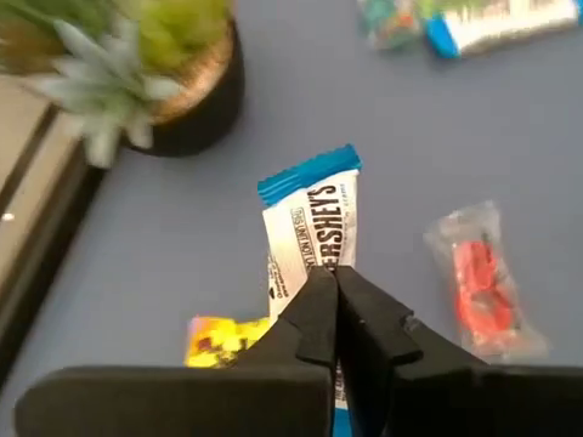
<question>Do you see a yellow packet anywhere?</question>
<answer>yes</answer>
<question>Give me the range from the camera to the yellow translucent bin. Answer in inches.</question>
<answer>yellow translucent bin not found</answer>
